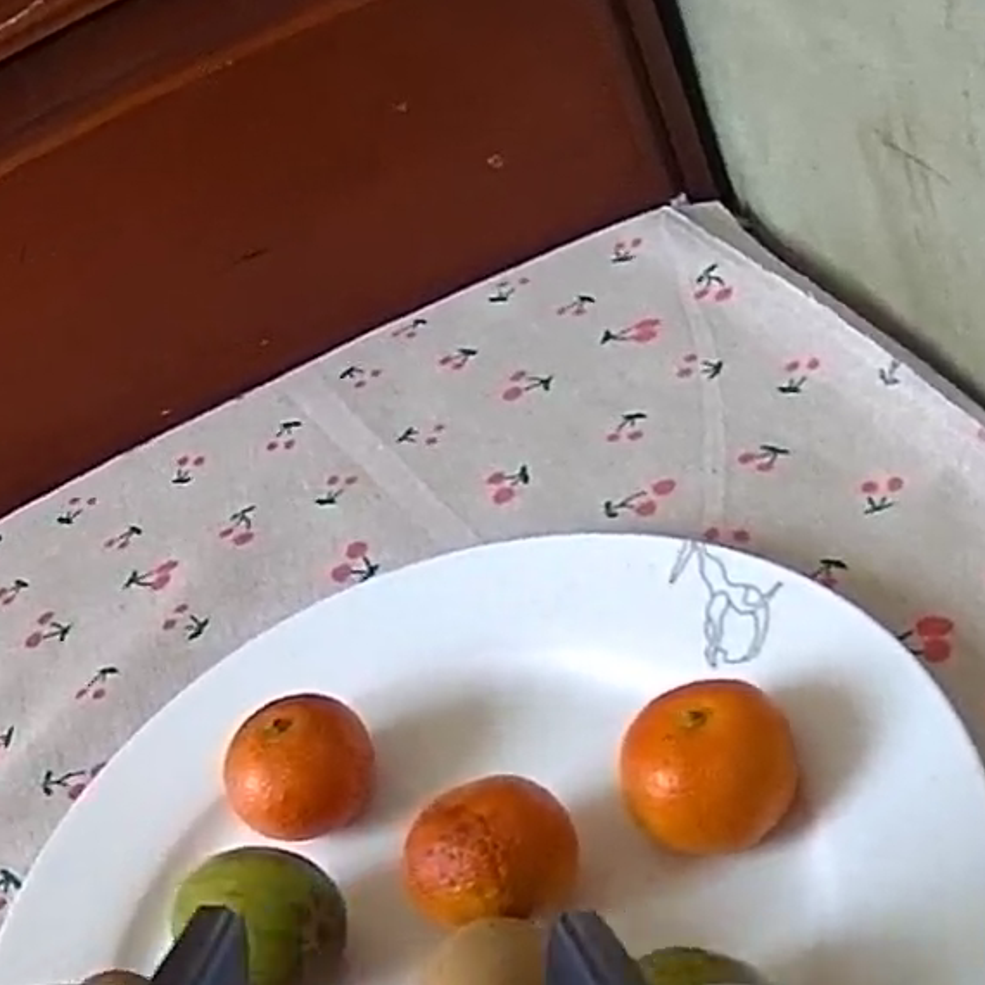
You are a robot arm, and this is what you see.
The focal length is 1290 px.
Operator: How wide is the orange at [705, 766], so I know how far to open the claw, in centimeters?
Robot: roughly 3.1 centimeters
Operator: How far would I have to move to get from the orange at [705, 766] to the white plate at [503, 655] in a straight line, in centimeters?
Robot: roughly 7.4 centimeters
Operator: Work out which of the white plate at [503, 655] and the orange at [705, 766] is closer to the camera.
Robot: the orange
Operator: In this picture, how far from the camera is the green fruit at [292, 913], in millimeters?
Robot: roughly 228 millimeters
